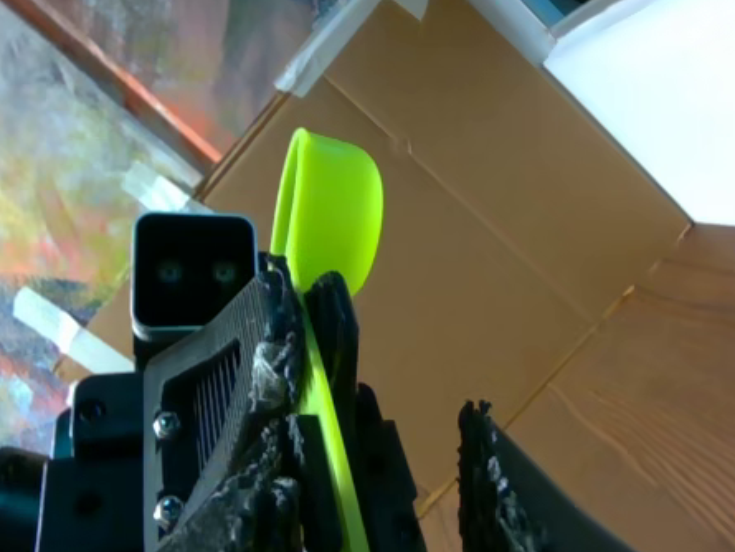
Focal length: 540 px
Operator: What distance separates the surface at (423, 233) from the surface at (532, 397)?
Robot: Just about 31.9 cm.
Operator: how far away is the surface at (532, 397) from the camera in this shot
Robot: About 86.2 cm.
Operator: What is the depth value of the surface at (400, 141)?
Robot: Somewhere near 78.1 cm.
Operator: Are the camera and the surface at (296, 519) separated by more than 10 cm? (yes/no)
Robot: No
